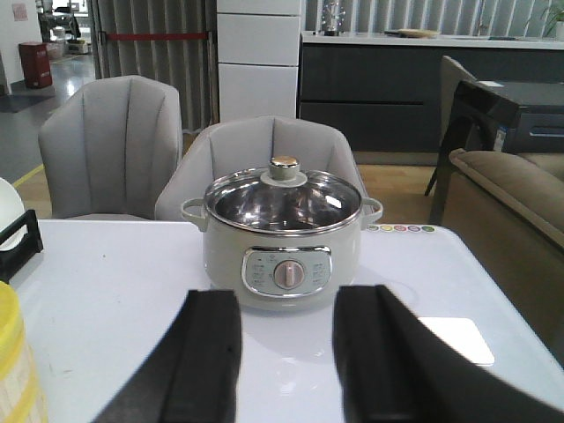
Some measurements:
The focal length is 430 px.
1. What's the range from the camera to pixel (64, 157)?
It's roughly 1.458 m from the lens.
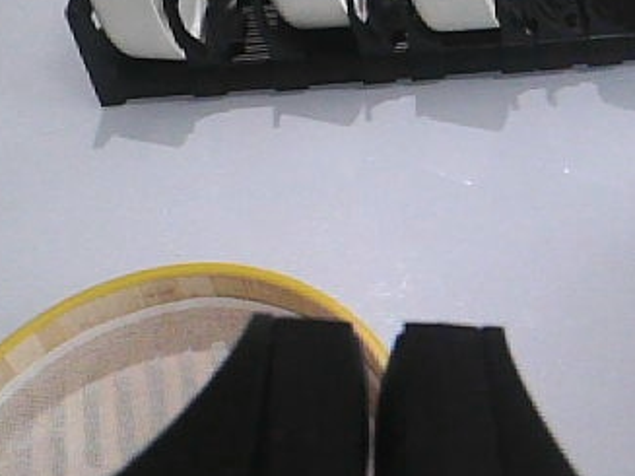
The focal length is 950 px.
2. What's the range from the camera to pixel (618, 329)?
It's roughly 0.490 m from the lens.
